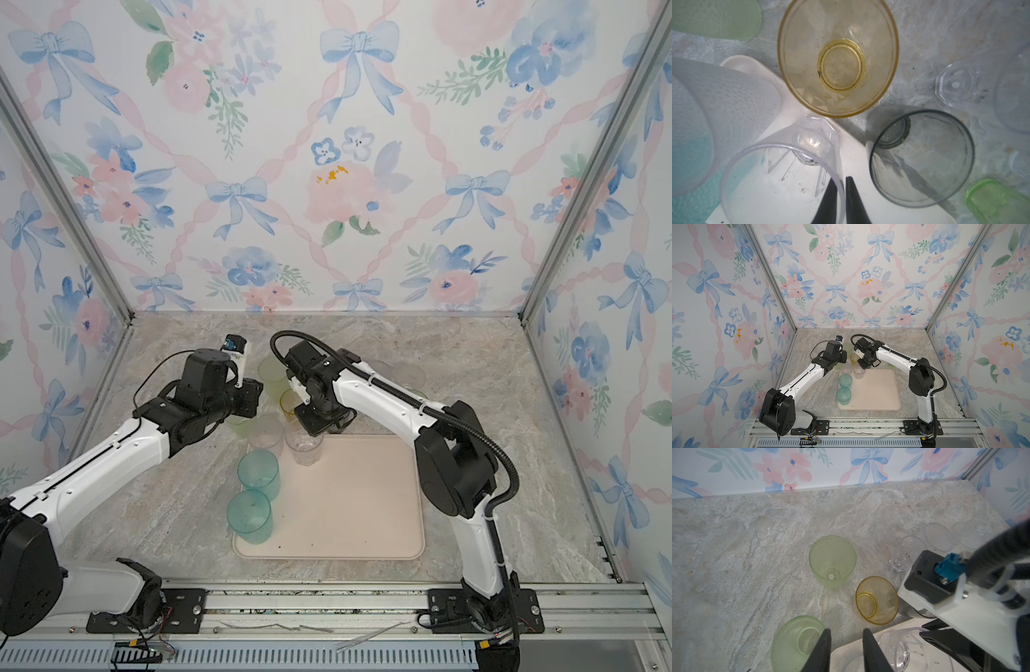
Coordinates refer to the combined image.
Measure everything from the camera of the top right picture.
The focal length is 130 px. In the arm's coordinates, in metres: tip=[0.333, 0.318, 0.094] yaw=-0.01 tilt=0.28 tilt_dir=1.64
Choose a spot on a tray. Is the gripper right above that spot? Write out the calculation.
Tray: pixel (854, 147)
Going straight down, the gripper lands at: (841, 140)
Offset right in the picture ≈ 0.017 m
Offset up in the picture ≈ -0.011 m
Picture right, in the arm's axes = (cos(yaw), sin(yaw)) = (cos(-0.01), sin(-0.01)) = (1.000, -0.010)
Picture up, in the arm's axes = (-sin(yaw), cos(yaw)) = (0.010, 1.000)
Move = offset right * picture right + offset up * picture up = 0.017 * (1.000, -0.010) + (-0.011) * (0.010, 1.000) = (0.017, -0.011) m
New position = tip + move = (0.333, 0.318) + (0.017, -0.011) = (0.350, 0.307) m
Distance to move = sqrt(0.017^2 + (-0.011)^2) = 0.02025 m
Lined up (within 0.02 m)? 0.02025 >= 0.02, so no
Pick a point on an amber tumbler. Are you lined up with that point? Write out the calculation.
Amber tumbler: pixel (838, 58)
Going straight down, the gripper lands at: (841, 140)
Offset right in the picture ≈ -0.004 m
Offset up in the picture ≈ 0.097 m
Picture right, in the arm's axes = (cos(yaw), sin(yaw)) = (cos(-0.01), sin(-0.01)) = (1.000, -0.010)
Picture up, in the arm's axes = (-sin(yaw), cos(yaw)) = (0.010, 1.000)
Move = offset right * picture right + offset up * picture up = -0.004 * (1.000, -0.010) + 0.097 * (0.010, 1.000) = (-0.003, 0.097) m
New position = tip + move = (0.333, 0.318) + (-0.003, 0.097) = (0.330, 0.415) m
Distance to move = sqrt((-0.003)^2 + 0.097^2) = 0.097 m
Lined up (within 0.02 m)? 0.097 >= 0.02, so no
